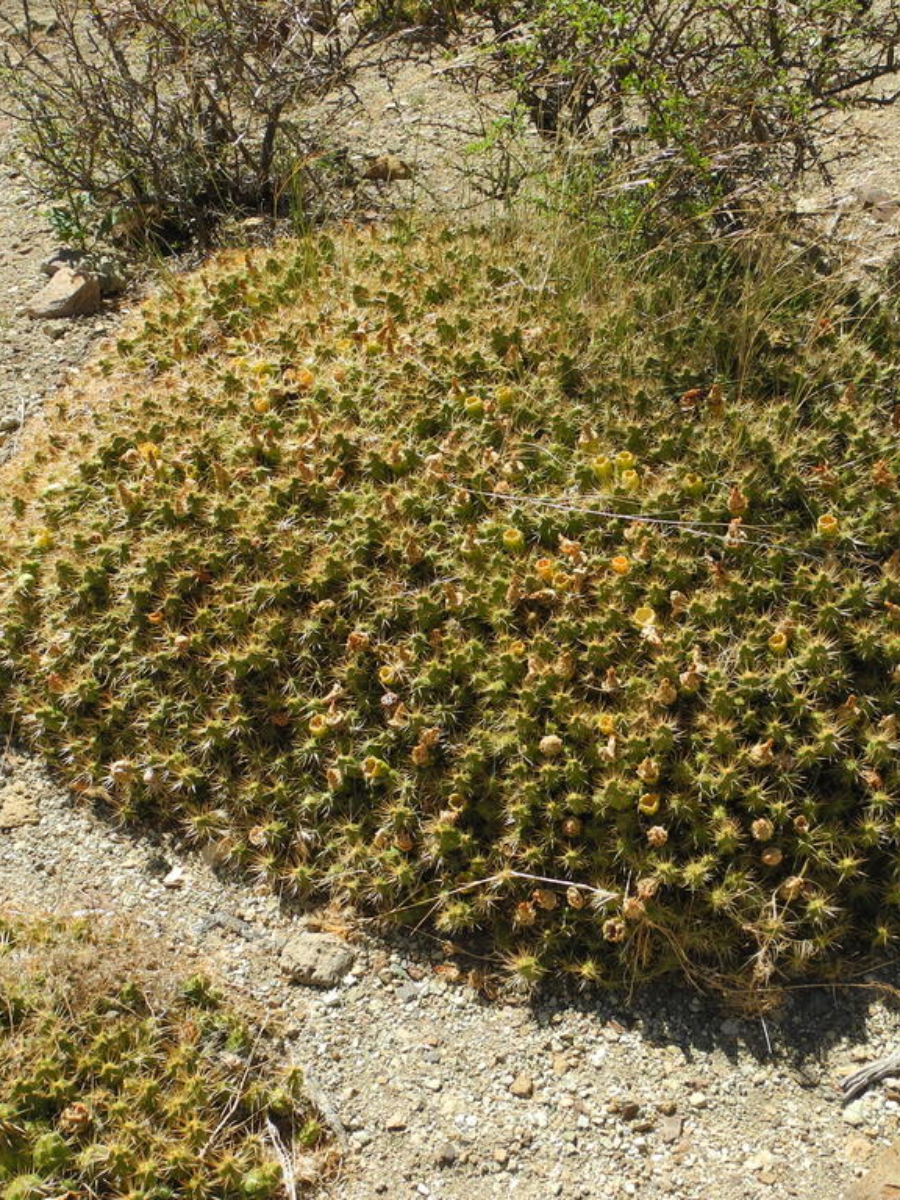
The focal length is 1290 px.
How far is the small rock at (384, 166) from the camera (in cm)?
358.0
